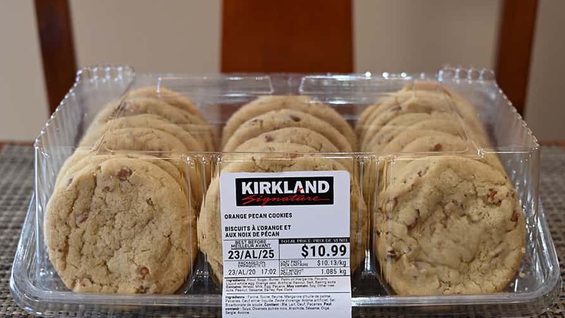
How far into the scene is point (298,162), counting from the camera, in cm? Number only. 61.5
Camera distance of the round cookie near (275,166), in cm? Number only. 61.5
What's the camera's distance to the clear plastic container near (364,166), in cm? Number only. 63.2
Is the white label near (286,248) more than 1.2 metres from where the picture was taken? no
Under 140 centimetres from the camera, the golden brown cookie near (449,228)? yes
